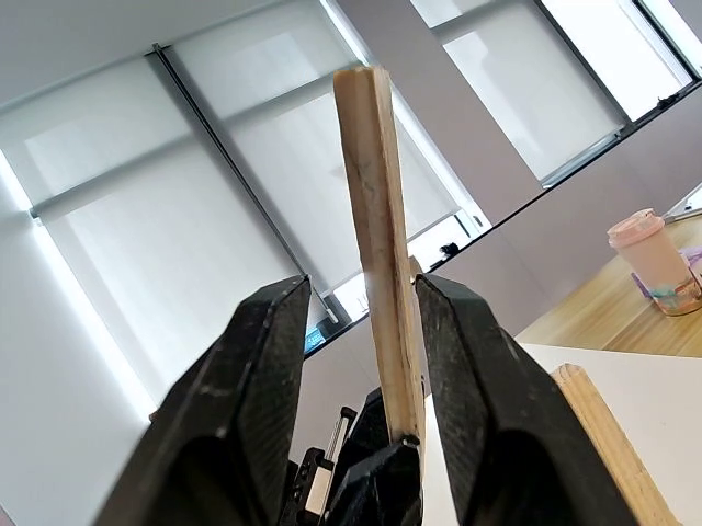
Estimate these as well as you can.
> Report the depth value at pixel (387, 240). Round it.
9 centimeters.
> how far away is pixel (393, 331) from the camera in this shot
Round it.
10 centimeters.
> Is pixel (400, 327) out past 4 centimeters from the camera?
Yes.
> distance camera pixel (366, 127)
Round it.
9 centimeters.
